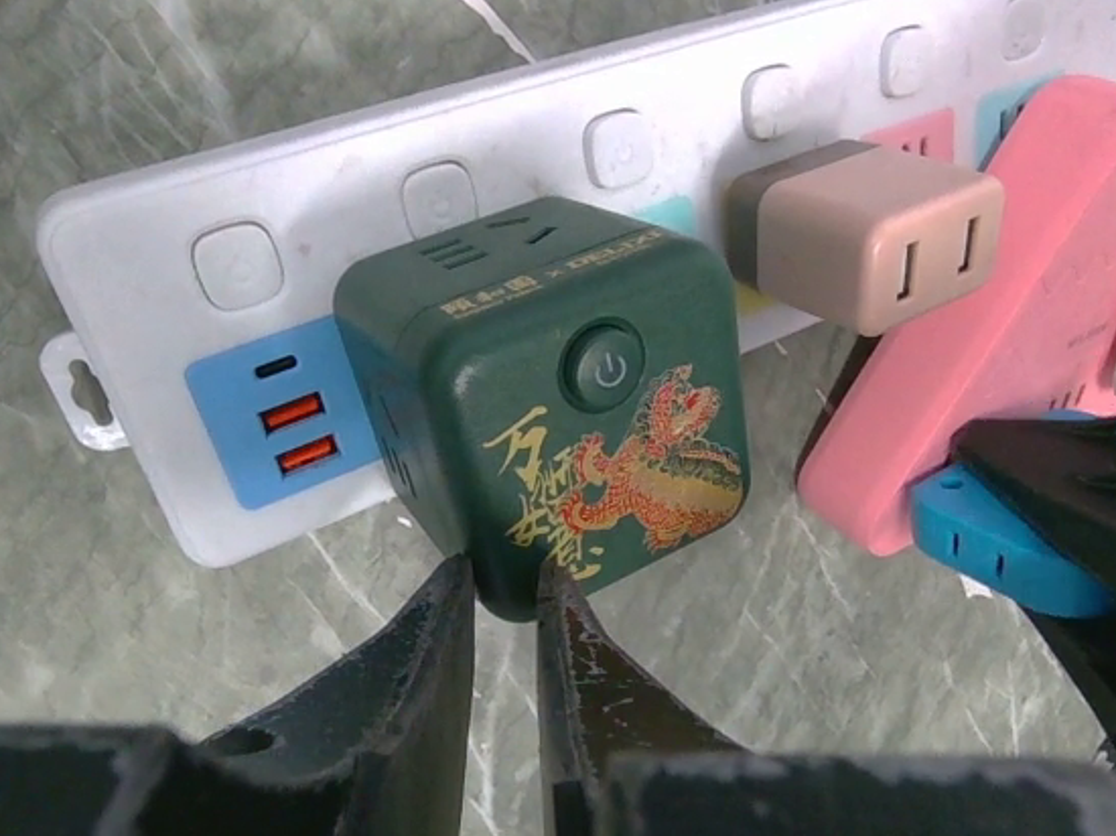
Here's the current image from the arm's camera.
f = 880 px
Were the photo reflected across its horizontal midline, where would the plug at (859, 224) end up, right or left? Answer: Right.
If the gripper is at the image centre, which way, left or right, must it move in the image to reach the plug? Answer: Right.
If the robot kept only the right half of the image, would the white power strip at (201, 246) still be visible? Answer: No.
